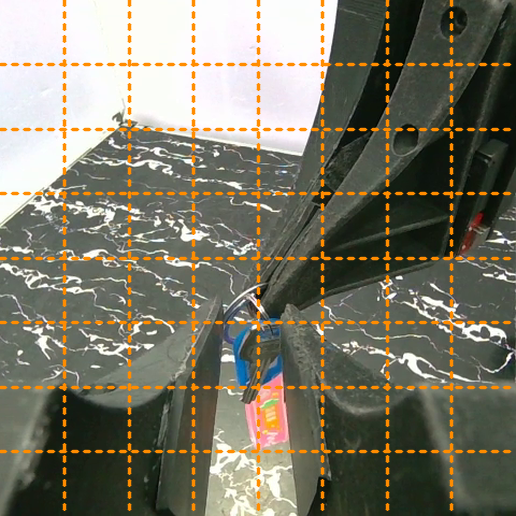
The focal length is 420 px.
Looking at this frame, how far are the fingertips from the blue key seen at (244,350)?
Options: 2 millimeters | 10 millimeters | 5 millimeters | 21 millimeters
21 millimeters

